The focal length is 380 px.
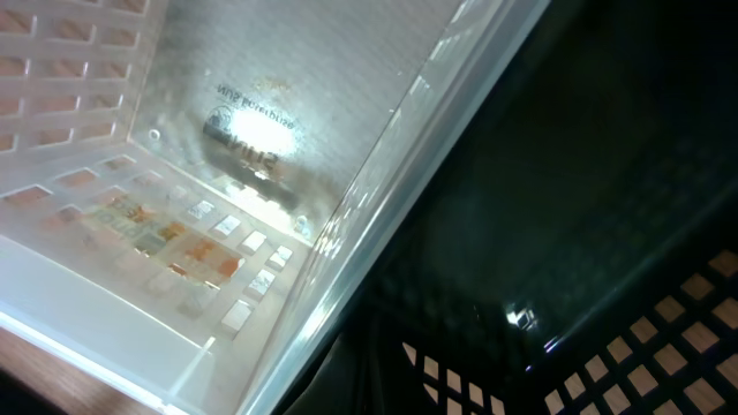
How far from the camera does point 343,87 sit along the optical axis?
6.20 inches

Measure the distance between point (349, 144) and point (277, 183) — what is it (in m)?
0.040

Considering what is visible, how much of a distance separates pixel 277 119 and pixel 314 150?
0.021 m

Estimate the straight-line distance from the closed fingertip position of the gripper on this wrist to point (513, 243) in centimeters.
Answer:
11.0

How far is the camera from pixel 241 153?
17.2cm

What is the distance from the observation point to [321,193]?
17.5 cm

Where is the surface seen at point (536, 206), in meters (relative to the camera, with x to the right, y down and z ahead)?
(0.077, 0.000, 0.169)

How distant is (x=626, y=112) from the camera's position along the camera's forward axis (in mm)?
150

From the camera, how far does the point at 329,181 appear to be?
0.565 feet

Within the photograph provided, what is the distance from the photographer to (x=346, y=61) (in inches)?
6.08

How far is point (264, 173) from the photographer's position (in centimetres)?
17.4

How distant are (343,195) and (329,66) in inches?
2.23

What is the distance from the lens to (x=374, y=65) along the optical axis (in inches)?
6.06

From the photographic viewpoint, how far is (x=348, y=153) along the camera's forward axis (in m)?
0.167

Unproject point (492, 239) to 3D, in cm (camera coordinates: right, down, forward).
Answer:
(6.0, 1.6, 17.7)

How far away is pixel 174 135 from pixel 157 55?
3.5cm

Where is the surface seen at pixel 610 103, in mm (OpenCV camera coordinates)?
(99, -41, 149)

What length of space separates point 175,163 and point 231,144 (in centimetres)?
3.2
